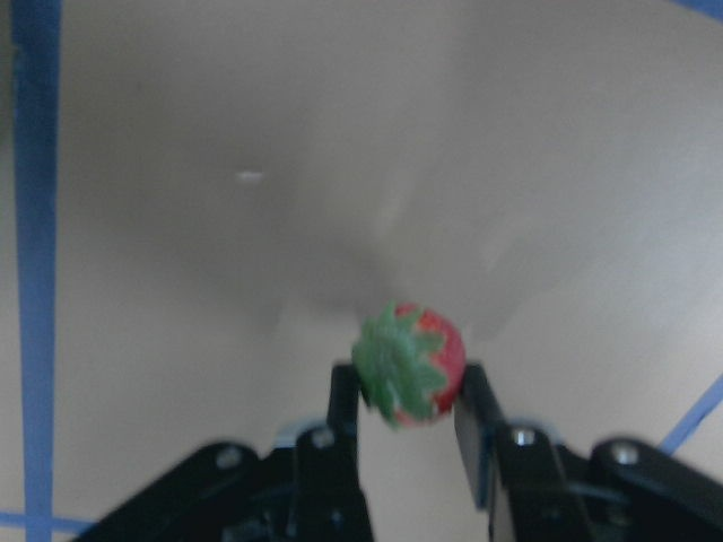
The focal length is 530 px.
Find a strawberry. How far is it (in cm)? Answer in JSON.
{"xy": [408, 355], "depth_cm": 13.7}
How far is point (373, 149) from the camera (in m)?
0.13
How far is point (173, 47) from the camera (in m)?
0.12
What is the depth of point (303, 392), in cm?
17.8
